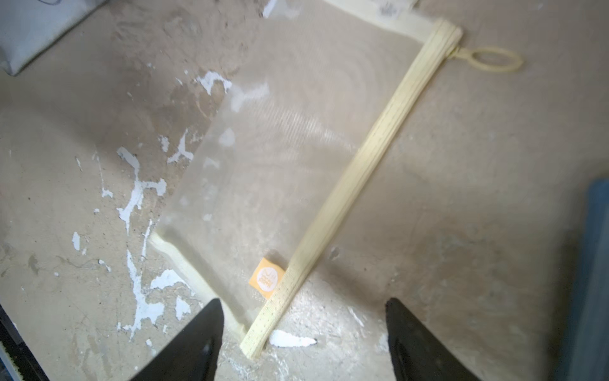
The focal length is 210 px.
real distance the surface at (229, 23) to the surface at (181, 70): 2.2 inches.
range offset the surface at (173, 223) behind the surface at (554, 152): 2.7 inches.
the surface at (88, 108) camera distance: 8.6 inches.
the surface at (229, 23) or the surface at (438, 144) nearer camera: The surface at (438, 144).
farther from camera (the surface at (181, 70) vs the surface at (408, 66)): The surface at (181, 70).
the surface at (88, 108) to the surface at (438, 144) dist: 12.4 inches.
